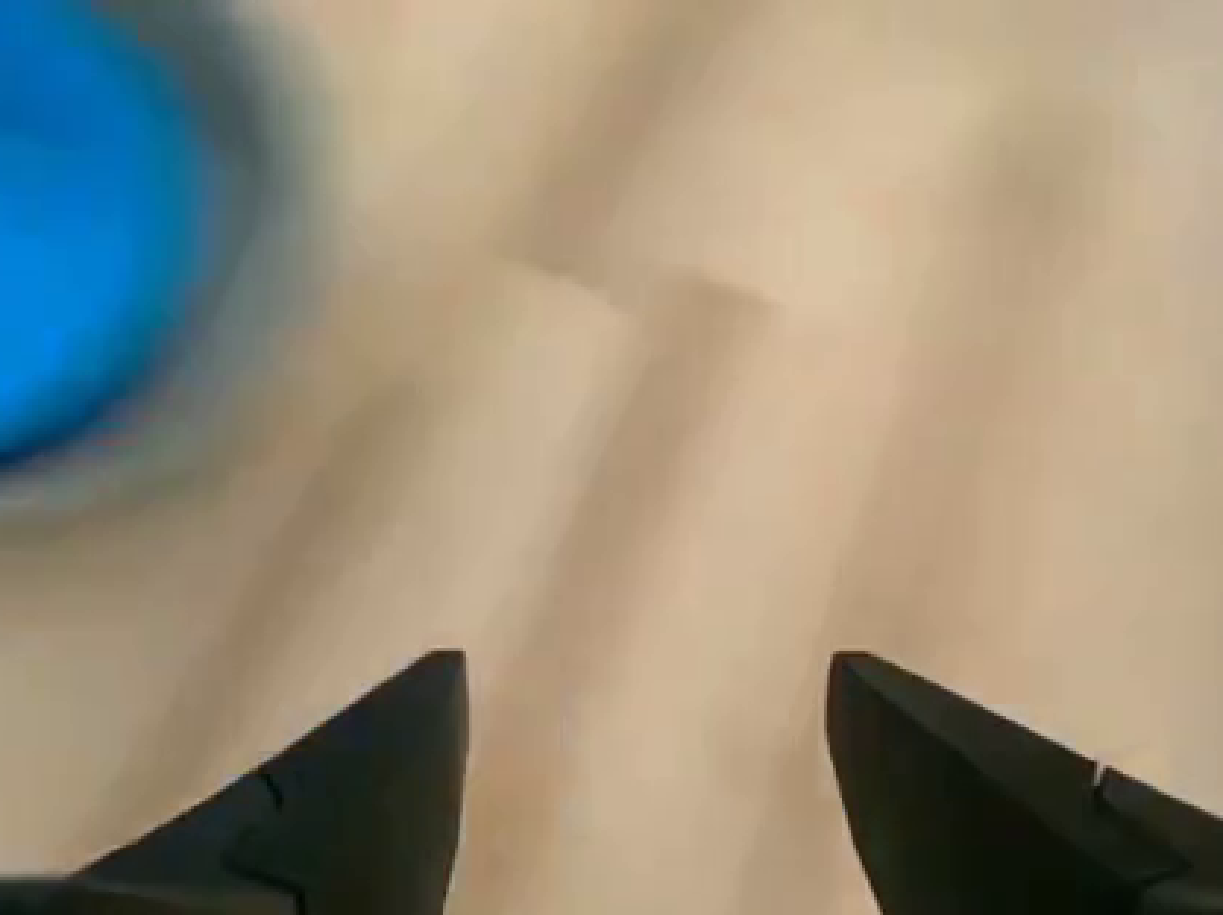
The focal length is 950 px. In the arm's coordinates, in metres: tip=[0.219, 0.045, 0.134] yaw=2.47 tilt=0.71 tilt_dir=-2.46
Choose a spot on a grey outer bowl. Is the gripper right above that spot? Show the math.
Grey outer bowl: pixel (239, 68)
Where the gripper would land: (506, 797)
Error right in the image: about -0.091 m
Error up in the image: about 0.215 m
Image right, in the arm's axes = (cos(yaw), sin(yaw)) = (cos(2.47), sin(2.47)) = (-0.783, 0.622)
Image up, in the arm's axes = (-sin(yaw), cos(yaw)) = (-0.622, -0.783)
Move = error right * image right + error up * image up = -0.091 * (-0.783, 0.622) + 0.215 * (-0.622, -0.783) = (-0.062, -0.225) m
New position = tip + move = (0.219, 0.045) + (-0.062, -0.225) = (0.157, -0.180) m
Distance to move = sqrt((-0.062)^2 + (-0.225)^2) = 0.233 m
Lined up (within 0.02 m)? 0.233 >= 0.02, so no
